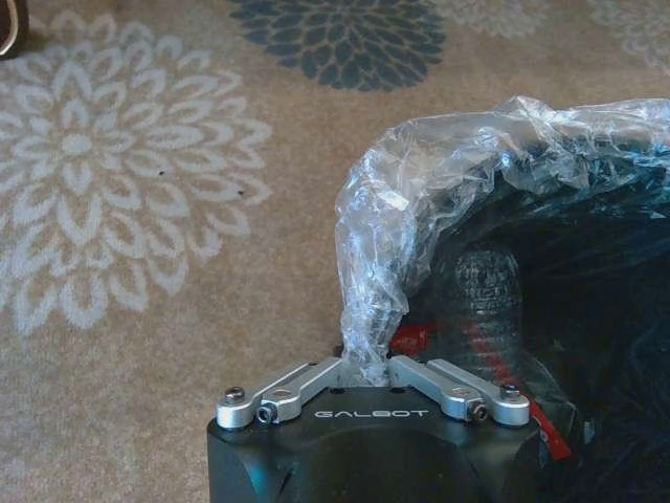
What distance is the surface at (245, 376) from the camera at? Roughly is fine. 42 centimeters
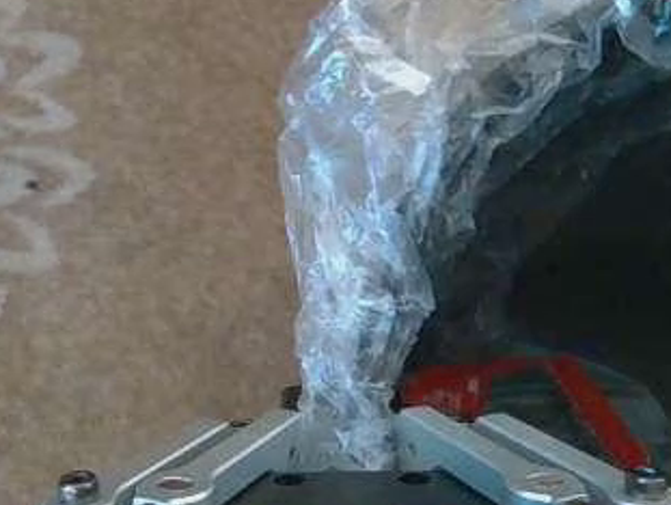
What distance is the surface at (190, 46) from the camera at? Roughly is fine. 59 centimeters
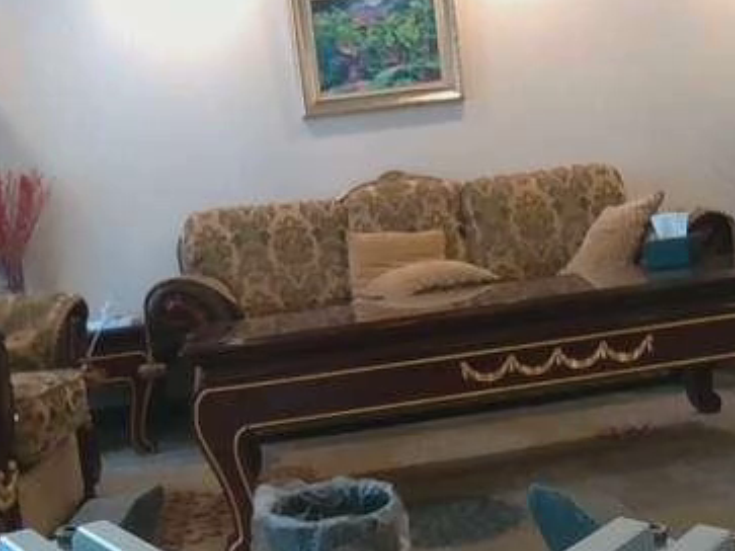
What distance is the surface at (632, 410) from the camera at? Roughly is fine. 286 centimeters
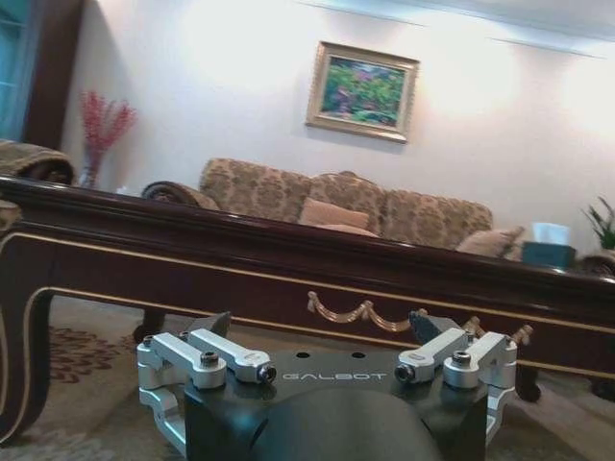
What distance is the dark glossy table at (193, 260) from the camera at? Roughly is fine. 73 centimeters
